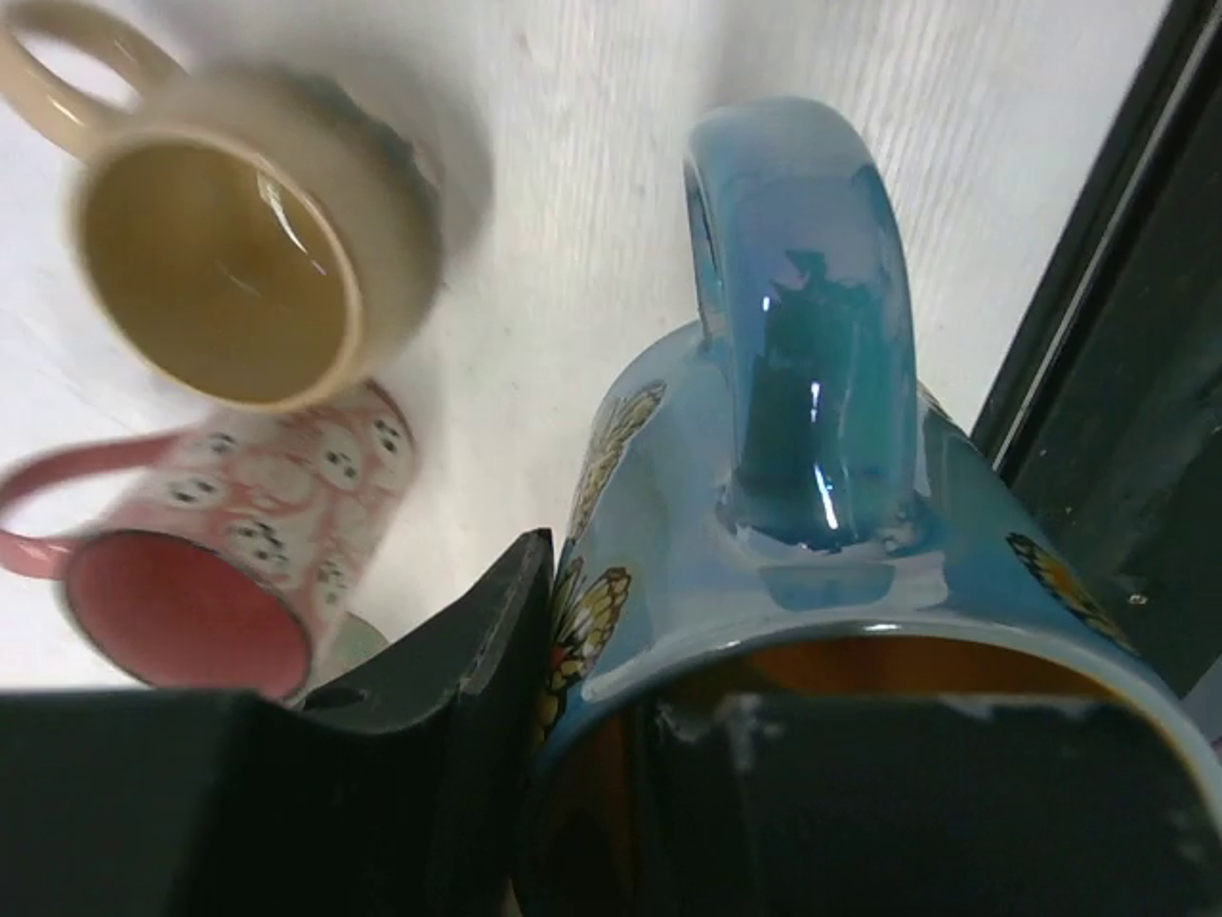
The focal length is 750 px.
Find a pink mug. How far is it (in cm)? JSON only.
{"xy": [281, 488], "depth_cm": 25.5}
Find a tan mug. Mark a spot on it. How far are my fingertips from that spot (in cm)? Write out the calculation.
Where the fingertips would meet: at (581, 553), depth ≈ 14.9 cm
Tan mug: at (256, 239), depth ≈ 26.2 cm
Forward = object depth - fingertip depth = 26.2 - 14.9 = 11.3 cm
Right of the fingertips ≈ -11.8 cm
Down from the fingertips ≈ -9.7 cm
Total distance = sqrt(forward^2 + right^2 + down^2) = sqrt(11.3^2 + (-11.8)^2 + (-9.7)^2) = 19.0 cm
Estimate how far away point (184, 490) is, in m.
0.241
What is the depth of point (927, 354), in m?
0.288
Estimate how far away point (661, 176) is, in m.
0.261
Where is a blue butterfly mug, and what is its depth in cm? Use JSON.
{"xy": [787, 526], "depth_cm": 8.5}
